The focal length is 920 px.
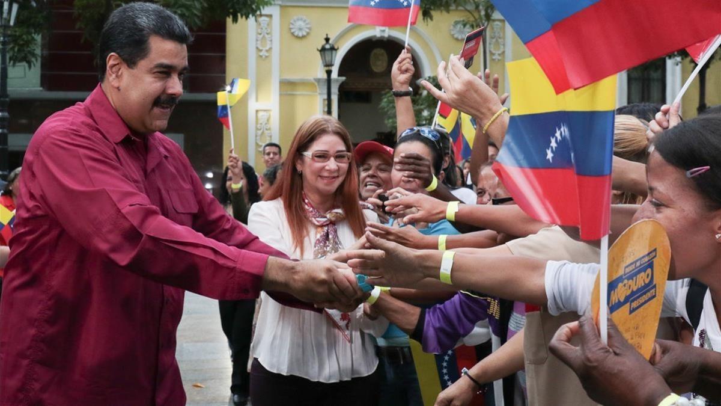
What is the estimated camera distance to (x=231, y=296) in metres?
2.96

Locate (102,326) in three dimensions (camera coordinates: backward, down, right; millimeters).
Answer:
(-2896, 388, -813)

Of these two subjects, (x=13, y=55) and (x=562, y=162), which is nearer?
(x=562, y=162)

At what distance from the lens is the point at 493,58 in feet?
79.5

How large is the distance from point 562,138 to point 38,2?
650 inches

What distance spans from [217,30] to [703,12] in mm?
23339

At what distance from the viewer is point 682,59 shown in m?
19.5

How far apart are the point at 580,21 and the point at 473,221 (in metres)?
1.73

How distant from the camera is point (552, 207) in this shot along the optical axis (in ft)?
7.95

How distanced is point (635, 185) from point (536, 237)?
0.41 m

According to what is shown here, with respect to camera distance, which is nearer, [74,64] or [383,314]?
[383,314]

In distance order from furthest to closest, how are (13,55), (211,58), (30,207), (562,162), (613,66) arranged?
(211,58) > (13,55) > (30,207) > (562,162) > (613,66)

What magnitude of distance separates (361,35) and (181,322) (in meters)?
14.6

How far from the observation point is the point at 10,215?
676 cm

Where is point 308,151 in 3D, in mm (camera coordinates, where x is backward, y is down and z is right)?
(-4586, -258, -259)

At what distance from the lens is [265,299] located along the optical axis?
441 cm

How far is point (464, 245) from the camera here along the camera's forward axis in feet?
12.6

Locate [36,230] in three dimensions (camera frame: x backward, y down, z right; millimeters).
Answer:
(-2967, 87, -1047)

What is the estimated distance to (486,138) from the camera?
18.8 ft

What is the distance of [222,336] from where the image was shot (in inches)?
393

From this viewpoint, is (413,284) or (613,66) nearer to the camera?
(613,66)

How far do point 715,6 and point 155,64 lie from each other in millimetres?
1836

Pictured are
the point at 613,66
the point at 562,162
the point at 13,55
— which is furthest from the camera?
the point at 13,55
